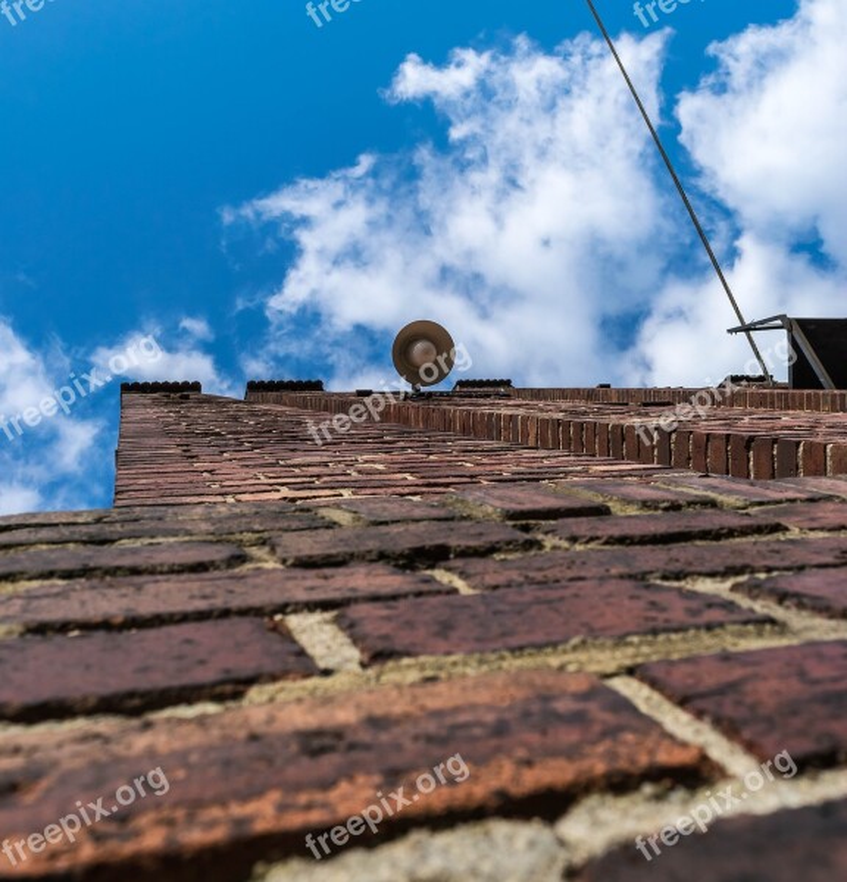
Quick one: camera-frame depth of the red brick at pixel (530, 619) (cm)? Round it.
69cm
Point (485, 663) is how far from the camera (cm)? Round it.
64cm
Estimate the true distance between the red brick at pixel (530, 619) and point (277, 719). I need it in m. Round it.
0.16m
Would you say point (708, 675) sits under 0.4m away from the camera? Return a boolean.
false
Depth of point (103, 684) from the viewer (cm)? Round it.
62cm
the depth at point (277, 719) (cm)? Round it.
58cm
